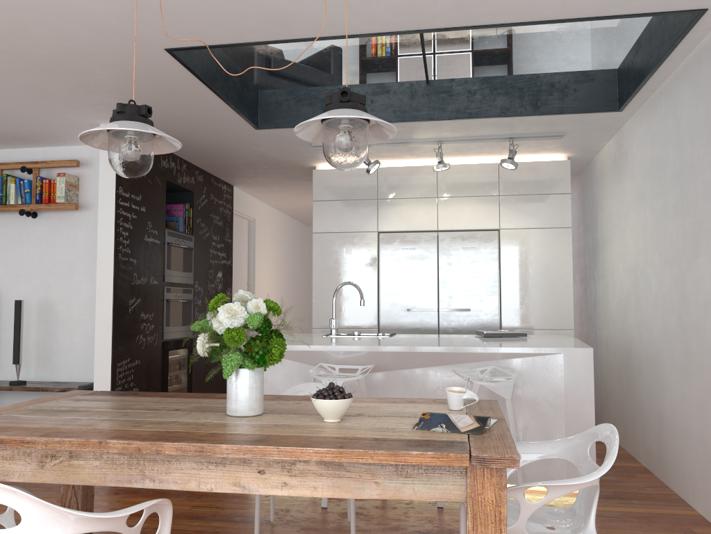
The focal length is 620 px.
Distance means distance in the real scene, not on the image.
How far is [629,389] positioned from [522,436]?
4.80 feet

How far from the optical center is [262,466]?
5.73 feet

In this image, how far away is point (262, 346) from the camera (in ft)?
7.01

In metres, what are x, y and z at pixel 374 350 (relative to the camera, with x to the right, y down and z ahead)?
(0.12, 0.52, 3.85)

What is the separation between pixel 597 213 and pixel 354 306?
2404 mm

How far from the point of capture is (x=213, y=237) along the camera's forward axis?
21.3ft

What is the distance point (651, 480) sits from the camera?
3.97m

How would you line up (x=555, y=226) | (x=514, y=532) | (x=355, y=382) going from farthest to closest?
1. (x=555, y=226)
2. (x=355, y=382)
3. (x=514, y=532)

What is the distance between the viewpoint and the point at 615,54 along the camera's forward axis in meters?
4.15

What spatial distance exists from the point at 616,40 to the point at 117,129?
317 centimetres

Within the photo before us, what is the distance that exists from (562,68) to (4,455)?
4090 mm

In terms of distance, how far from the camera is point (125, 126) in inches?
86.4

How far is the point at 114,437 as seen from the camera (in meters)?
1.82

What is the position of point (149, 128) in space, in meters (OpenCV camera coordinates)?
(-0.76, -0.51, 2.26)

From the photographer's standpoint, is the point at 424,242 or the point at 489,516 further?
the point at 424,242

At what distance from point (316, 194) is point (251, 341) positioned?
3935 millimetres

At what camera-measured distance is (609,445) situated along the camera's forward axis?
202 cm

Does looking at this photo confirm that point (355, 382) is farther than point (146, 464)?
Yes

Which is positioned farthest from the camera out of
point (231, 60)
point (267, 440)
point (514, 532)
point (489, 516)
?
point (231, 60)

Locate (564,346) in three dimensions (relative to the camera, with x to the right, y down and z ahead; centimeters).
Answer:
(126, 48, 372)

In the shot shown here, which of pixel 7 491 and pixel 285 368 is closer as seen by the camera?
pixel 7 491

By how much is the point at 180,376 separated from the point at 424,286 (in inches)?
94.6

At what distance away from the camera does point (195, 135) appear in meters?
5.00
